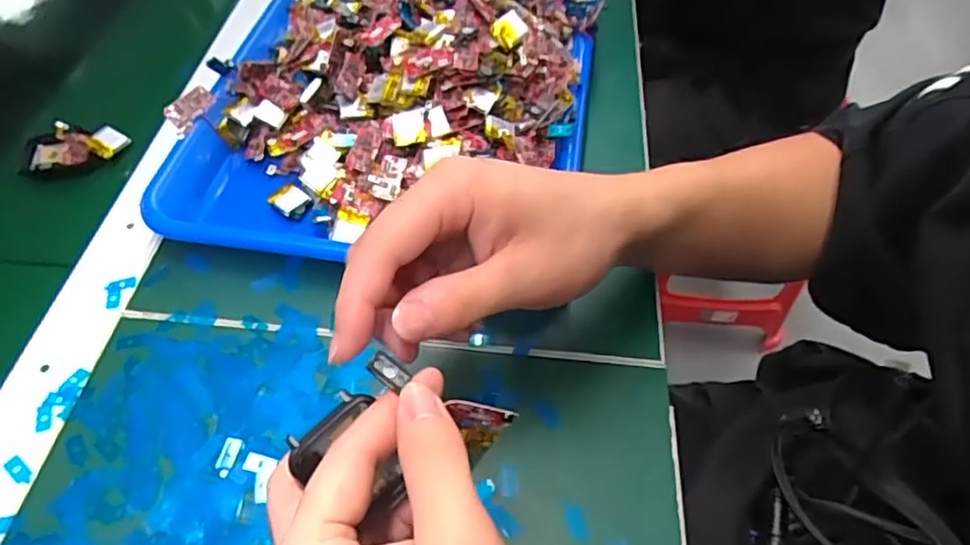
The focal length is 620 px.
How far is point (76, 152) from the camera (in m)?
0.412
